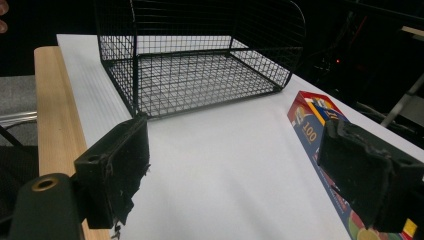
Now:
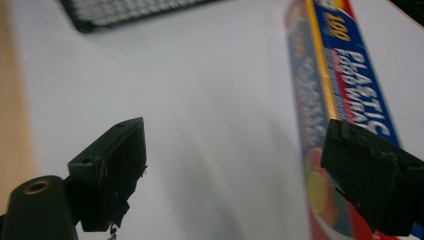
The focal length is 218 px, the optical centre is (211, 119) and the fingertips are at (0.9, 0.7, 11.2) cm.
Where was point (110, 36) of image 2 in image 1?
[161, 125]
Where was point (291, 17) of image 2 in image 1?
[295, 114]
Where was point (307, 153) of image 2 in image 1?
[348, 215]
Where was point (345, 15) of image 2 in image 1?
[336, 112]
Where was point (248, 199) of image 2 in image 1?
out of view
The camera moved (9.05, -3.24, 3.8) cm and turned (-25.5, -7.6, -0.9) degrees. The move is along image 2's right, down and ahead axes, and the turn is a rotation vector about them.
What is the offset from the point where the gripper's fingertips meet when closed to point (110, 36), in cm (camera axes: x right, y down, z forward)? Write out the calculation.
In image 1: (161, 125)
Lens distortion: small
Without the rotation = (161, 125) rotated by (25.5, 7.6, 0.9) degrees = (189, 23)
Disparity in x = 189 - 110 = 79 px
Pixels from centre = 189 - 211 = -22 px
Depth = (focal length * move right - pixels from centre * move ahead) / disparity = (218 * 9.05 - (-22) * 3.8) / 79 = (1972.9 - (-83.6)) / 79 = 2056.5 / 79 = 26.0 cm
Right of the camera ≈ -12.1 cm
Down from the camera ≈ -10.0 cm
From the fingertips = (right, down, depth) - fingertips = (-12.1, -10.0, 26.0) - (0.9, 0.7, 11.2) = (-13.0, -10.7, 14.8) cm
Between the fingers? no
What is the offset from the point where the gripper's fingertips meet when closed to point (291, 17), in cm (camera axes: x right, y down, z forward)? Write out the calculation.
In image 1: (295, 114)
Lens distortion: small
Without the rotation = (295, 114) rotated by (25.5, 7.6, 0.9) degrees = (345, 6)
Disparity in x = 345 - 291 = 54 px
Pixels from centre = 345 - 211 = 134 px
Depth = (focal length * move right - pixels from centre * move ahead) / disparity = (218 * 9.05 - 134 * 3.8) / 54 = (1972.9 - 509.2) / 54 = 1463.7 / 54 = 27.1 cm
Right of the camera ≈ 10.0 cm
Down from the camera ≈ -12.8 cm
From the fingertips = (right, down, depth) - fingertips = (10.0, -12.8, 27.1) - (0.9, 0.7, 11.2) = (9.1, -13.5, 15.9) cm
Between the fingers? no
